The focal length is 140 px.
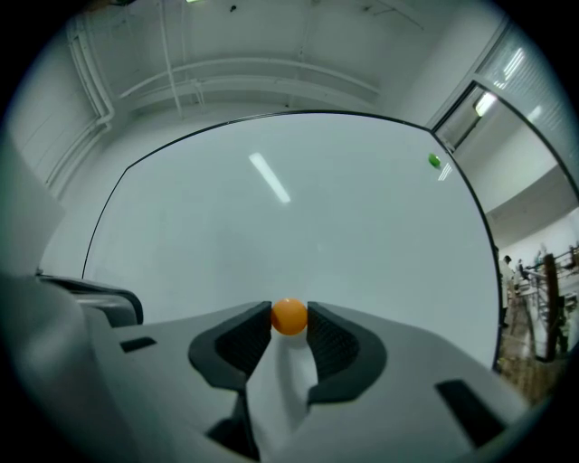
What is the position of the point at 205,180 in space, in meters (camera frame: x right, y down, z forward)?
(-0.141, -0.086, 0.200)

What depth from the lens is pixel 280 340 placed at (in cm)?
10.5

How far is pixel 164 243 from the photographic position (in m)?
0.159

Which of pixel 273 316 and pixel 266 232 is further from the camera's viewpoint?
pixel 266 232

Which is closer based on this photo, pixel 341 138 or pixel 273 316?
pixel 273 316

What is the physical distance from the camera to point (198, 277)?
13.6 centimetres

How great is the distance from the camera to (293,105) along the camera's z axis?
1.450 m

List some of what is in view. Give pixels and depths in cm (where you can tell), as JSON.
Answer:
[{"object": "green magnet", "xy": [435, 161]}, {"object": "orange magnet", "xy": [290, 316], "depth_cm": 9.8}, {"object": "board", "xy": [270, 217], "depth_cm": 15.6}]

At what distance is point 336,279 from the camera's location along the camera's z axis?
0.400 ft

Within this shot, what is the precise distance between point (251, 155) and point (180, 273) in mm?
209

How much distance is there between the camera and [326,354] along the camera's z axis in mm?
68

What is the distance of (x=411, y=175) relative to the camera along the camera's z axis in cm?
16.3

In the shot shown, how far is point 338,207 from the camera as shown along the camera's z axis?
0.153 metres

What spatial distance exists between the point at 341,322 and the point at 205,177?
10.35 inches

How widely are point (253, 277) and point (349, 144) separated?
0.251m

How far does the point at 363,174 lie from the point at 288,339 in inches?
8.51

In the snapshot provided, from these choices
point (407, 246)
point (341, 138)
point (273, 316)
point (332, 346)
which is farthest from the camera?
point (341, 138)

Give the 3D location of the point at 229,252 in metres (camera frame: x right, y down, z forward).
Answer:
(-0.068, 0.024, 0.144)
